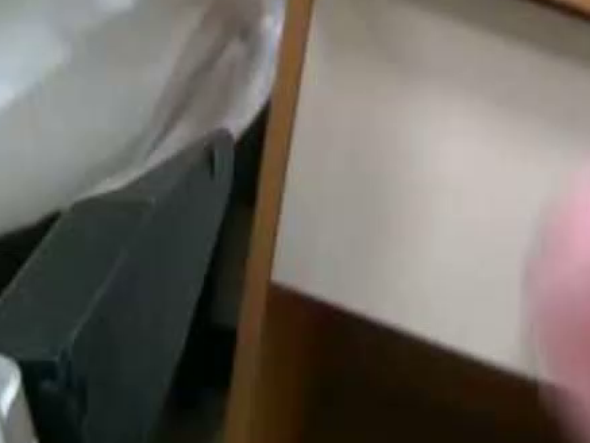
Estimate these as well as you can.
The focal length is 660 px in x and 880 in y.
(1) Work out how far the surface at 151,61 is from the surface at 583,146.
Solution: Straight line: 0.222 meters.
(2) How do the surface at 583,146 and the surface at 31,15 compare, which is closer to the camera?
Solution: The closer one is the surface at 31,15.
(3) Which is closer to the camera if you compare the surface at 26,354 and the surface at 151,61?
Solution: Pretty sure it's the surface at 26,354.
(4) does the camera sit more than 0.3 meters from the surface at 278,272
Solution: yep
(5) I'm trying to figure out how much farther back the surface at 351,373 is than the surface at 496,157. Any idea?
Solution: About 0.357 meters.
